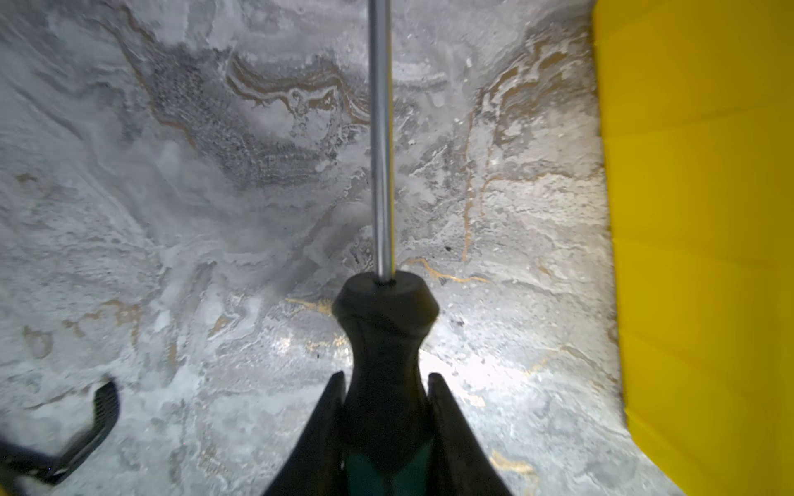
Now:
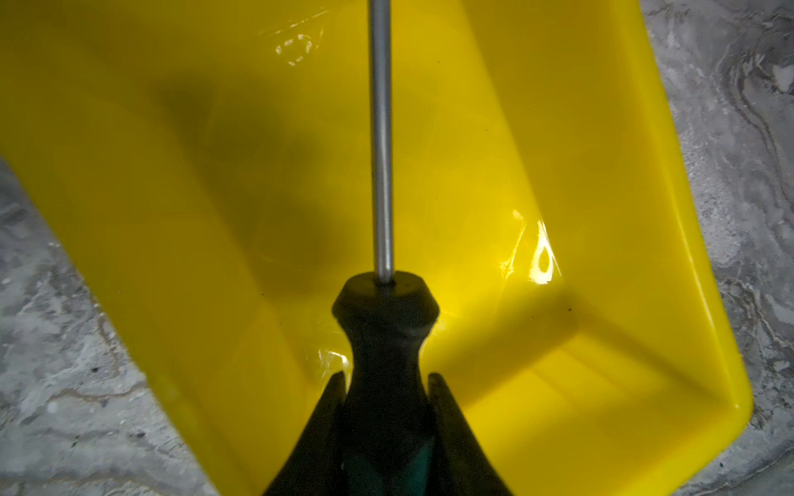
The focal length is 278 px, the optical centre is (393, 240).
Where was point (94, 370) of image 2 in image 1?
[449, 247]
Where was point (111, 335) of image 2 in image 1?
[472, 220]
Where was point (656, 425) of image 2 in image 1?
out of view
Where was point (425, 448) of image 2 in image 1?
on the gripper
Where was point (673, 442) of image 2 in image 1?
out of view
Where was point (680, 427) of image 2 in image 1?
out of view
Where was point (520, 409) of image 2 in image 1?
out of view
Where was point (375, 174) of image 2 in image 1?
moved
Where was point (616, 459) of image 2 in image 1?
out of view
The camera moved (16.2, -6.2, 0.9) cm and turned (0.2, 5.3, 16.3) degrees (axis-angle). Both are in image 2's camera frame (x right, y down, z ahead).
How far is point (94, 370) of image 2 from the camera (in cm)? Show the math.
Same point in image 1: (449, 247)
Lens distortion: small
Corrected for the turn = (449, 247) rotated by (-0.2, -5.3, -16.3) degrees = (423, 236)
Parallax in x = 423 - 94 = 329 px
Pixels from centre = 423 - 393 = 30 px
Depth = (focal length · move right - pixels from centre · move ahead) / parallax = (278 · 16.2 - 30 · 0.9) / 329 = (4503.6 - 27) / 329 = 4476.6 / 329 = 13.6 cm
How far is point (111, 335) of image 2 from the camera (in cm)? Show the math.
Same point in image 1: (472, 220)
Lens distortion: small
Corrected for the turn = (472, 220) rotated by (-0.2, -5.3, -16.3) degrees = (437, 204)
Parallax in x = 437 - 111 = 326 px
Pixels from centre = 437 - 393 = 44 px
Depth = (focal length · move right - pixels from centre · move ahead) / parallax = (278 · 16.2 - 44 · 0.9) / 326 = (4503.6 - 39.6) / 326 = 4464 / 326 = 13.7 cm
